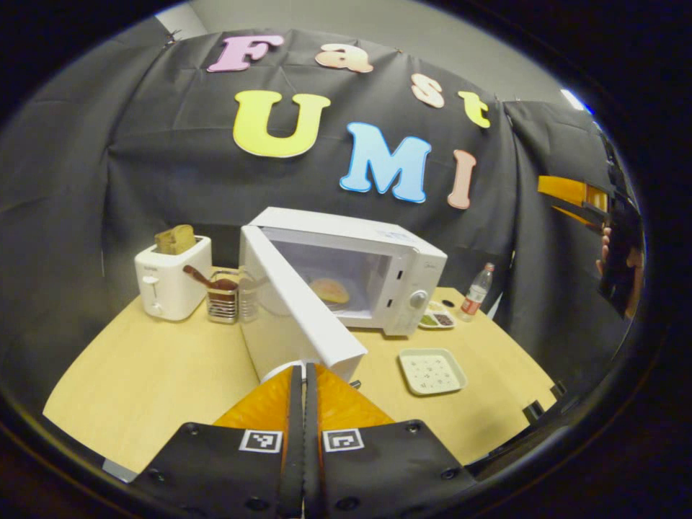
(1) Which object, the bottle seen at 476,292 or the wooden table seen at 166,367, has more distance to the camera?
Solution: the bottle
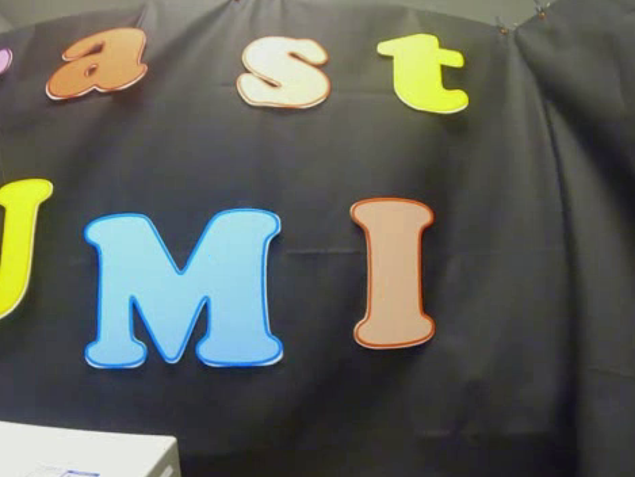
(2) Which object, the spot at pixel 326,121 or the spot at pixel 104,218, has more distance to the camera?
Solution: the spot at pixel 326,121
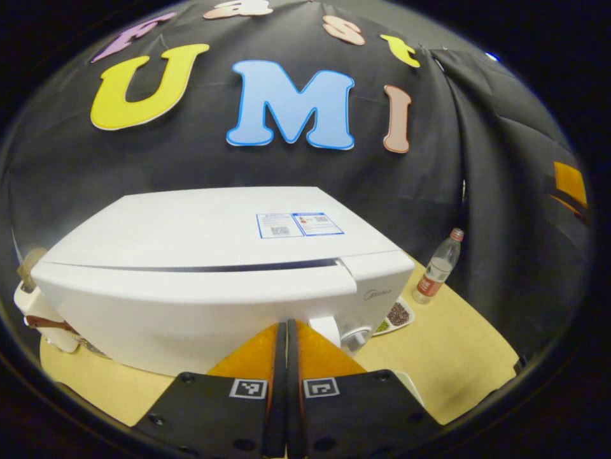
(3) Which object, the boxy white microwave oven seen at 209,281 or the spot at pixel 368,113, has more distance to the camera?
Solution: the spot at pixel 368,113
